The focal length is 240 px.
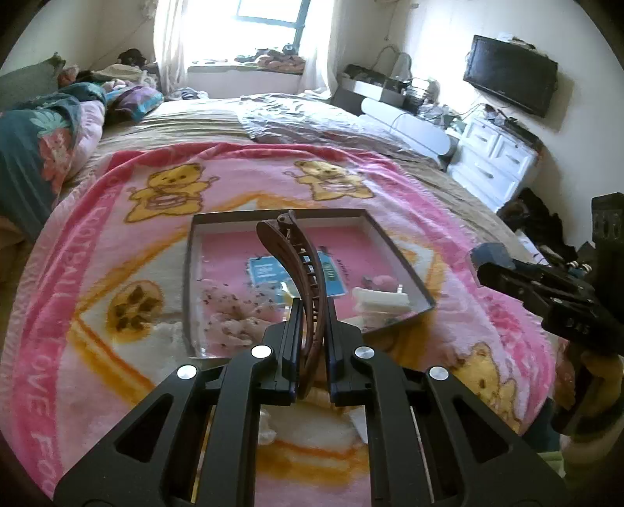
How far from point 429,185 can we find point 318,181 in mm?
425

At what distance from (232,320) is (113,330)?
169mm

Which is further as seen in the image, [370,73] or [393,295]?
[370,73]

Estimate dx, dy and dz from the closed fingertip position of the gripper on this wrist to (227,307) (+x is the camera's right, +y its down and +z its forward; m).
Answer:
(-0.088, 0.028, 0.109)

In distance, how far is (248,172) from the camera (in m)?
0.527

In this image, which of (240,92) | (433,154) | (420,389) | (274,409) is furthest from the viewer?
(240,92)

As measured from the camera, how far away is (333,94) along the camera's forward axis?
7.663ft

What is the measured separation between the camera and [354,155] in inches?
29.60

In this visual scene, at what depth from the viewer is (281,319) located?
25.5 centimetres

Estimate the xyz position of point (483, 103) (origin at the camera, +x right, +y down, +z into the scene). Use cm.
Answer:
(135.4, -114.8, 127.2)

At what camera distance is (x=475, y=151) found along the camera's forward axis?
125.1 centimetres

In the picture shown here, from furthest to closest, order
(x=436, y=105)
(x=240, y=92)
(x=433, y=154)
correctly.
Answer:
(x=240, y=92) > (x=436, y=105) > (x=433, y=154)

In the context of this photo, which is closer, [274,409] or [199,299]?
[274,409]

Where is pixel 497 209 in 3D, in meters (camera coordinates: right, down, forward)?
(1.156, -0.246, 1.150)

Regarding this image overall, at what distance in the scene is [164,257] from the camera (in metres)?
0.306

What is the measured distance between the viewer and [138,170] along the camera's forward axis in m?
0.457

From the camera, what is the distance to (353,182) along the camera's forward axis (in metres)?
0.591

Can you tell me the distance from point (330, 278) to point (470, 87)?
2133 millimetres

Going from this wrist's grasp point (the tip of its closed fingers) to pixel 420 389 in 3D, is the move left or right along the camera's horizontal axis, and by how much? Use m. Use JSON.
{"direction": "right", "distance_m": 0.036}

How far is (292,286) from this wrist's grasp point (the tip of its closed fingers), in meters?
0.176

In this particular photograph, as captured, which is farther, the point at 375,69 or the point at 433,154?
the point at 375,69

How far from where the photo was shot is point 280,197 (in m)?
0.477

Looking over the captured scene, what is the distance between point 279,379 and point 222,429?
0.029m

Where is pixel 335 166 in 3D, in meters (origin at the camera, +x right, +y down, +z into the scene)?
(0.068, -0.231, 0.644)

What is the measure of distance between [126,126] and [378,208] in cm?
111.8

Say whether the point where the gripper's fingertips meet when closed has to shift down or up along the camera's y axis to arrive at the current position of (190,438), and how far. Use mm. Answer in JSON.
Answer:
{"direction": "down", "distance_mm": 18}

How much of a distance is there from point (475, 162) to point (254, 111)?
1404 mm
